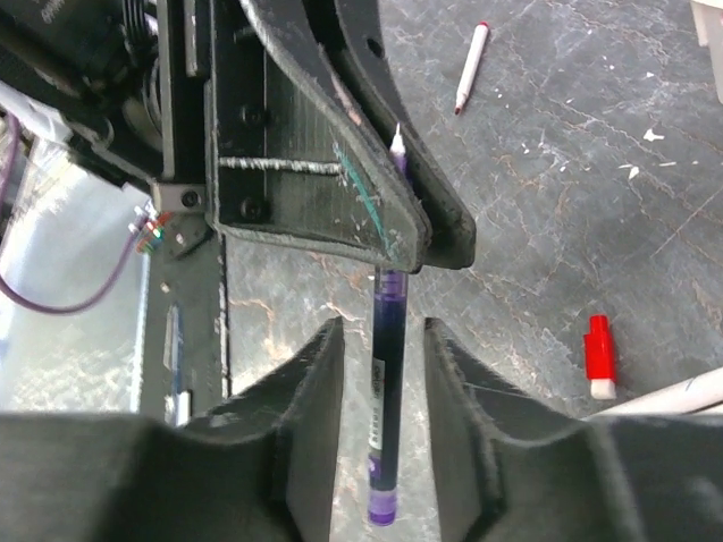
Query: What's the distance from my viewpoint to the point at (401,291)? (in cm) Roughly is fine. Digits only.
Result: 14
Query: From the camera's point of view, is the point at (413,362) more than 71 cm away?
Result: No
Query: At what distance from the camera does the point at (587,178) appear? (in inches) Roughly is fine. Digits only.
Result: 11
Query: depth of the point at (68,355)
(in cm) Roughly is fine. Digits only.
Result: 60
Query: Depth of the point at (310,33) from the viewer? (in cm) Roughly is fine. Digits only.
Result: 14
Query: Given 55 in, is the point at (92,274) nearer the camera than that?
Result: Yes
